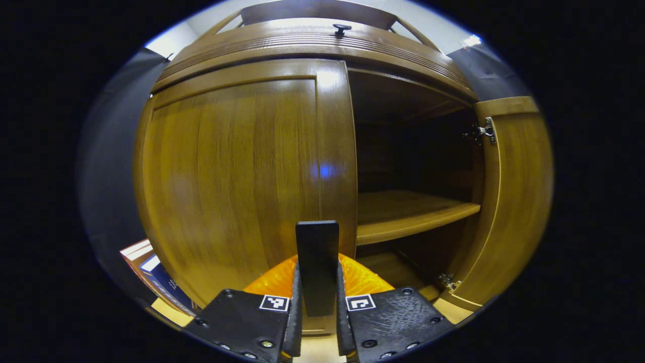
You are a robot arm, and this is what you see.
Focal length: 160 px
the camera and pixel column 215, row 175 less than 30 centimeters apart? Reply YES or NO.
YES
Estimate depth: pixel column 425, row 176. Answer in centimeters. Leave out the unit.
35.8
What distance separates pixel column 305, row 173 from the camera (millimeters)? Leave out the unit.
134
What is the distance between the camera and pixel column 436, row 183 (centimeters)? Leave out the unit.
31.5
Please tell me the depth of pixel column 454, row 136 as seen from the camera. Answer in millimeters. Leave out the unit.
235
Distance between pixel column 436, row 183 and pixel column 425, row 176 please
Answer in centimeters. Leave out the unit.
4.9
